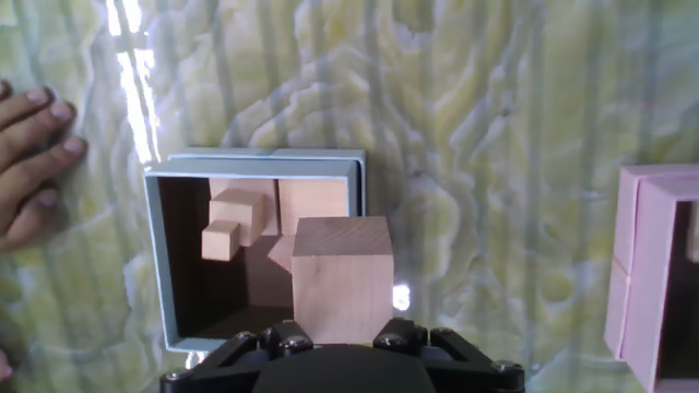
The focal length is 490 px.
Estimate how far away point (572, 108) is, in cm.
37.2
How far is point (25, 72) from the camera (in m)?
0.412
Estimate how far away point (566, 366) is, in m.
0.442
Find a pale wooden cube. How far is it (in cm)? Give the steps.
Position in the image: (222, 233)
Opposite edges: (221, 221), (221, 260)
Span in pixels = 260 - 221 = 39 px
True span: about 2.6 cm
Distance from the camera = focal length * true span / span in pixels = 490 * 2.6 / 39 = 32.7 cm
